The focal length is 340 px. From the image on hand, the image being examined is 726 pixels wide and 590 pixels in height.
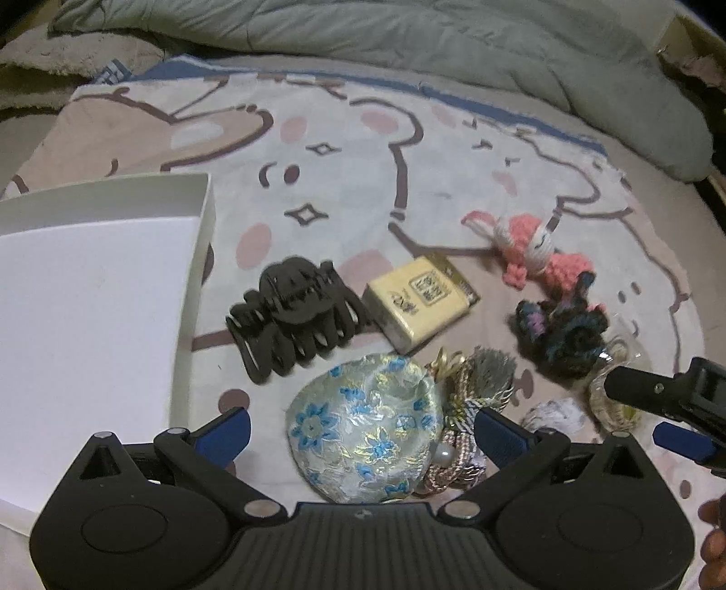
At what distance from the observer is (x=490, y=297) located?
0.280 meters

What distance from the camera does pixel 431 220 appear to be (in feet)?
0.995

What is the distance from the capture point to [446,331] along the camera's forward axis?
0.254 meters

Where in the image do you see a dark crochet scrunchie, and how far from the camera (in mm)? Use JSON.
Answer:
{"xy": [562, 332], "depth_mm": 225}

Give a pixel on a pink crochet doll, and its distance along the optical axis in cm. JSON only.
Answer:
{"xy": [535, 255], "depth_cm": 27.5}

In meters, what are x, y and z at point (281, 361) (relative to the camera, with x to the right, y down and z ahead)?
(-0.054, 0.019, 0.217)

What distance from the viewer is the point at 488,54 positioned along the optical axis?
0.473 m

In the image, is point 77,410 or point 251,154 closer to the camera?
point 77,410

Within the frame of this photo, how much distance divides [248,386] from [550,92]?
810 millimetres

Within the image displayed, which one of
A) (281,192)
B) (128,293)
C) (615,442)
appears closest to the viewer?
(615,442)

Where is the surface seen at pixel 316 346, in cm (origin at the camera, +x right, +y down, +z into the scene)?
(-3.0, 1.0, 22.0)

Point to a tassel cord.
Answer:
(472, 386)

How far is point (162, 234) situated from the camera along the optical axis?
0.246m

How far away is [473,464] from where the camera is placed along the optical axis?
0.187m

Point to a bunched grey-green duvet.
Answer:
(407,40)

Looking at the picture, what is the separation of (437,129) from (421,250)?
0.213 m

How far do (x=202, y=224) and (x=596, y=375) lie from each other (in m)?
0.328

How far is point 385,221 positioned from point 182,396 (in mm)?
217

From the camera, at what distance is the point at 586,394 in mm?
254

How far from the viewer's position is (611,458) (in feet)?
0.231

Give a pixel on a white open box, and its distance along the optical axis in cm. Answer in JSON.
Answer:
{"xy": [90, 309], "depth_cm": 20.4}

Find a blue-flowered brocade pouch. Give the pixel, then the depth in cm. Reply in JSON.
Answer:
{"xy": [364, 426], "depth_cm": 18.5}

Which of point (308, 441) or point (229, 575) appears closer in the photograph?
point (229, 575)
